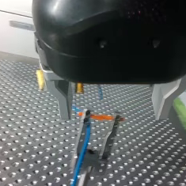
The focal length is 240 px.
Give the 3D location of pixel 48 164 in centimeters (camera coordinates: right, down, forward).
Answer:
(-6.6, 10.6, 35.7)

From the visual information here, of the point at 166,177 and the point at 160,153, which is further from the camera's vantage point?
the point at 160,153

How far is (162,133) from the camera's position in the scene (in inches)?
20.16

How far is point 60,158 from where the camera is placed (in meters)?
0.376

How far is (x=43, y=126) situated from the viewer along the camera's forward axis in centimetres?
43.8

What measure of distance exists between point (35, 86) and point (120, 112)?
0.211 metres

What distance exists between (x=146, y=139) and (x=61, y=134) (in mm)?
172

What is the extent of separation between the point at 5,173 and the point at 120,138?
0.219 meters

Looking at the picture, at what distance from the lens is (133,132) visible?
488mm

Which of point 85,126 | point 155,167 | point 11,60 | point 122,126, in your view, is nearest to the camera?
point 85,126

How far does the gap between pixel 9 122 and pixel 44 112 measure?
0.077 m

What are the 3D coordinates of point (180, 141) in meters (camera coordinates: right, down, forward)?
(0.184, 0.101, 0.500)

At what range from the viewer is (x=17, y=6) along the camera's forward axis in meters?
1.001

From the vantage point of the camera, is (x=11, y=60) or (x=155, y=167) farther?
(x=11, y=60)

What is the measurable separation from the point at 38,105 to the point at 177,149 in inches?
11.62

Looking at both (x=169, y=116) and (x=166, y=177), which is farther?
(x=169, y=116)

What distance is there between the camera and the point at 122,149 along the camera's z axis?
431mm

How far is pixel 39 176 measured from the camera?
1.093 feet

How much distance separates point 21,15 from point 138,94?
62.5 centimetres

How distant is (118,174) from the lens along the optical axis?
0.369 metres

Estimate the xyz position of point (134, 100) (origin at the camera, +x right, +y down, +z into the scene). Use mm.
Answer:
(111, 19, 636)

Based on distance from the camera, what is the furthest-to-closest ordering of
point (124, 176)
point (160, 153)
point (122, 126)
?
point (122, 126)
point (160, 153)
point (124, 176)

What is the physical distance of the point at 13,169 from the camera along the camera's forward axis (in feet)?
1.094
